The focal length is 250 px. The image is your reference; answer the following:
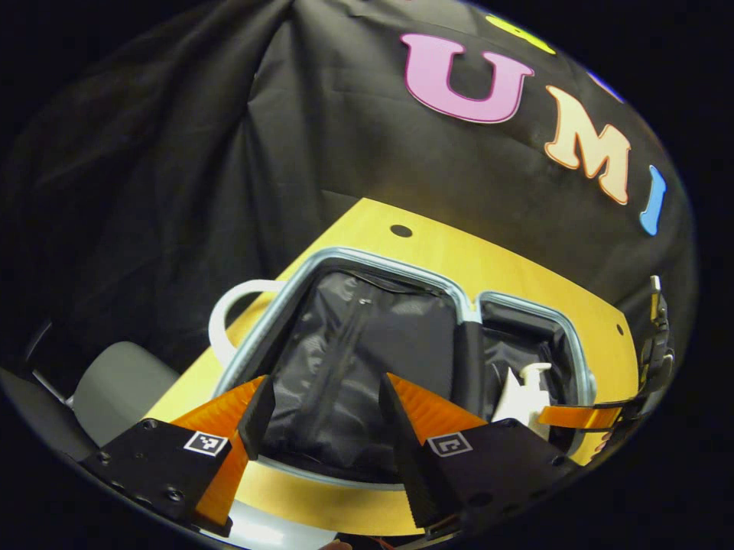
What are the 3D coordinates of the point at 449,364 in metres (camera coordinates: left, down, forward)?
(-0.100, 0.116, 0.257)

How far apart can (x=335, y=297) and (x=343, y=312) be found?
3.0 centimetres

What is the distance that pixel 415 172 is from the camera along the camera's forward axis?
1.970ft

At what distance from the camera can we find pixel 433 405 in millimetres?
100

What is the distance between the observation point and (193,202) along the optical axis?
52.6 cm

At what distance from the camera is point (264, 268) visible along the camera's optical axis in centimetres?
89.8

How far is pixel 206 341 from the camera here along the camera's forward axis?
0.730 meters

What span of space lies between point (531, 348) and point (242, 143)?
917mm

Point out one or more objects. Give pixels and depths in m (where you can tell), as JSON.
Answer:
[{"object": "yellow counter", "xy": [492, 263], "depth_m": 0.571}, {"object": "open suitcase", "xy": [332, 263], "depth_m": 0.350}, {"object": "pump bottle", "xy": [524, 397]}]

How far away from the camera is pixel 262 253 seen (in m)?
0.849

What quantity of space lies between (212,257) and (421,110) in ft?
2.531

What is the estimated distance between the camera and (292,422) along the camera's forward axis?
179 millimetres

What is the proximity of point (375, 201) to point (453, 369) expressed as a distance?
0.593 m

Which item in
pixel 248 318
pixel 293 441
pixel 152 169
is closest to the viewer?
pixel 293 441

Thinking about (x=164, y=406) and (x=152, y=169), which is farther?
(x=152, y=169)

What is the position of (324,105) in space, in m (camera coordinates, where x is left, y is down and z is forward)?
(0.092, -0.523, 0.507)

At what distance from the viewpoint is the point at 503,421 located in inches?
2.83

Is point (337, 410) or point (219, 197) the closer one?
point (337, 410)
